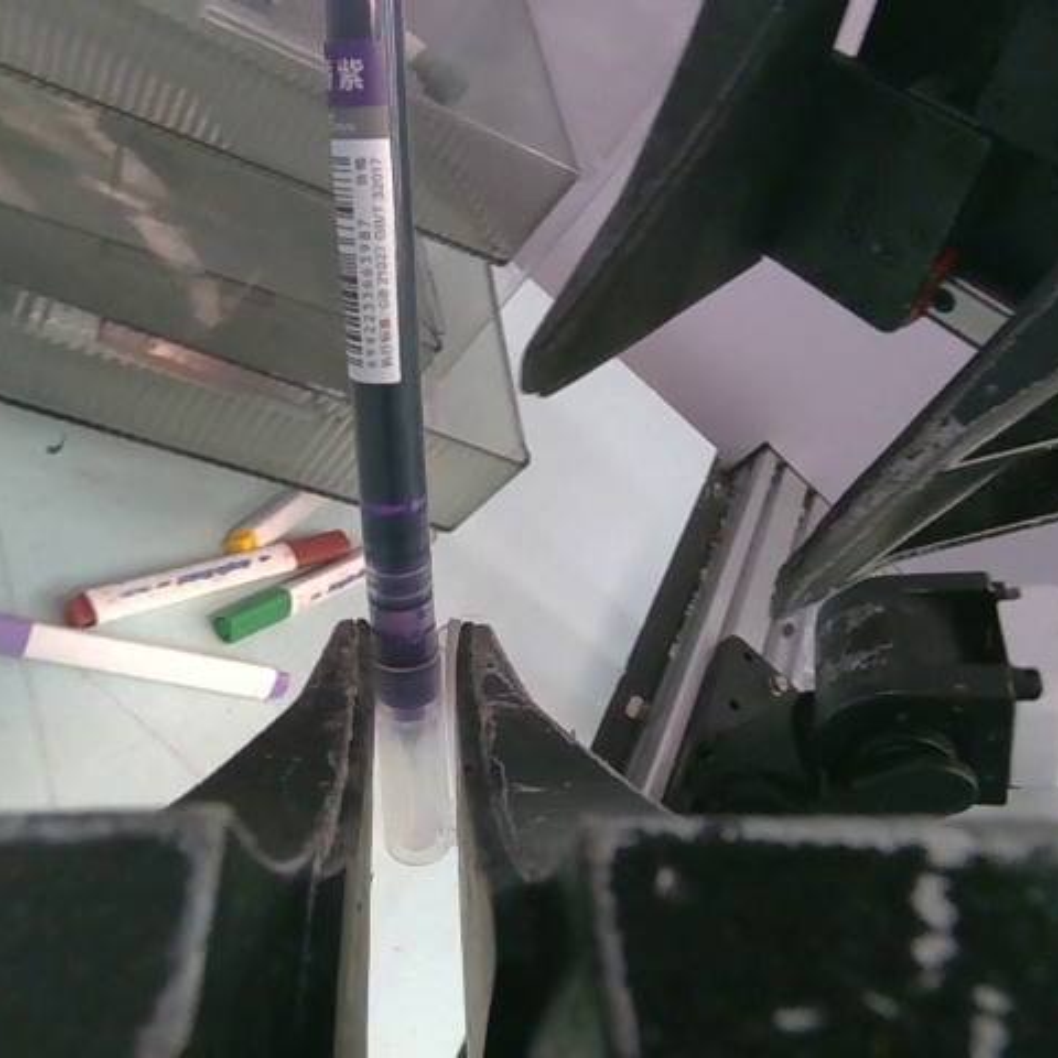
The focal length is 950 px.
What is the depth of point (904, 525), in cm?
16.8
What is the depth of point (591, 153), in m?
0.371
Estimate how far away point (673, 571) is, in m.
0.544
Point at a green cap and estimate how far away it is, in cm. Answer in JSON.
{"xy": [261, 607], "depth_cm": 36.2}
